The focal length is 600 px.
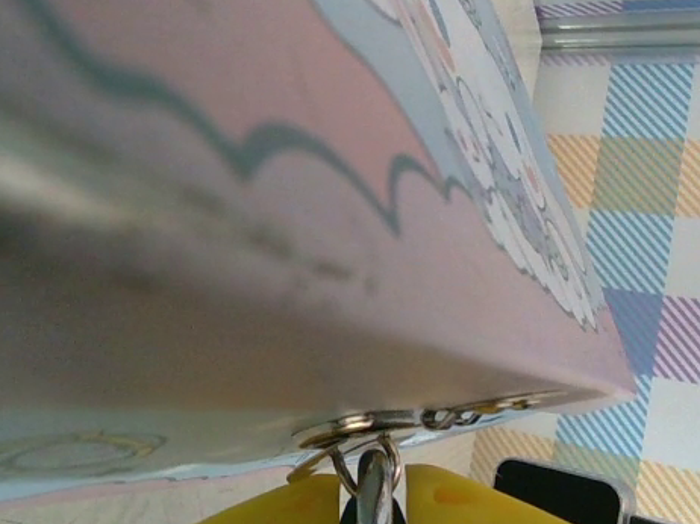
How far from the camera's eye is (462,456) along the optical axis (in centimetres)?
57.4

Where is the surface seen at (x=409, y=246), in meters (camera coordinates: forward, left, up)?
(0.062, -0.006, 0.002)

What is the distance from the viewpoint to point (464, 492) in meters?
0.078

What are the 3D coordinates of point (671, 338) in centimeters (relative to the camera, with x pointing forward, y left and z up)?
(61.6, -34.2, -8.1)

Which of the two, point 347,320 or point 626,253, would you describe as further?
point 626,253

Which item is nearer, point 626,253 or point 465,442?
point 465,442

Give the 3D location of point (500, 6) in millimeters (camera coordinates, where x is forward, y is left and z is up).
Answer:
(496, -126, 213)

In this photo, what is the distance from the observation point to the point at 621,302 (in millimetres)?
643

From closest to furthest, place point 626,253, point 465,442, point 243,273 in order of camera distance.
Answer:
point 243,273 < point 465,442 < point 626,253

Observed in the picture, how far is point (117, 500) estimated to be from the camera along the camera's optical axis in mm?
180

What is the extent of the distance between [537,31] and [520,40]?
8.9 cm

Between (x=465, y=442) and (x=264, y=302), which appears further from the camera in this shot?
(x=465, y=442)

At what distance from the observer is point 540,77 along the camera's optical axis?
73.0 centimetres

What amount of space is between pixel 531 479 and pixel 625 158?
1.878 feet

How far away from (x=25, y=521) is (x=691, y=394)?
2.062ft

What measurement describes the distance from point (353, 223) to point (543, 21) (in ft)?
2.439

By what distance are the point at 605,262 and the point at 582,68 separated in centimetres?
24.0

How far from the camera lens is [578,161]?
0.692 metres

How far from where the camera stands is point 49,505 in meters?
0.158

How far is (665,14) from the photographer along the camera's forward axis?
0.646 metres

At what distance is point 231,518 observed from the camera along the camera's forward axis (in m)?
0.073

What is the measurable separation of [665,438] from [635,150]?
31.8cm

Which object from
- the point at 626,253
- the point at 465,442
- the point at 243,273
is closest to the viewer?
the point at 243,273
